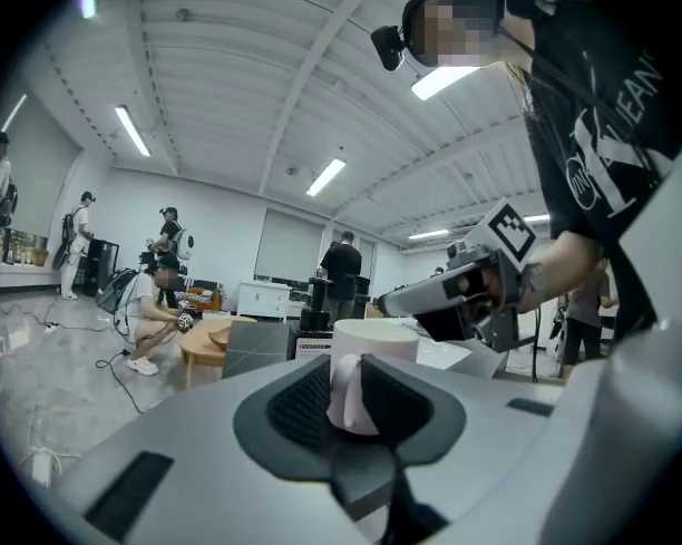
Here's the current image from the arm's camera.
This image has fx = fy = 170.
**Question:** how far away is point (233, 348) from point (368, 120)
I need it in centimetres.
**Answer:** 250.0

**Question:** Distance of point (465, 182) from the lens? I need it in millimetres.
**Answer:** 2297

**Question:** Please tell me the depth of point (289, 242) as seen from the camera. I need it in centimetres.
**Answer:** 400.1

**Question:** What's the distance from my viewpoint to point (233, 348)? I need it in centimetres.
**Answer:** 25.0

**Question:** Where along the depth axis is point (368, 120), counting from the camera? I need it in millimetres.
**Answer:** 1650

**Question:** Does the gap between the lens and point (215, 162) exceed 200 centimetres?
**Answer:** yes

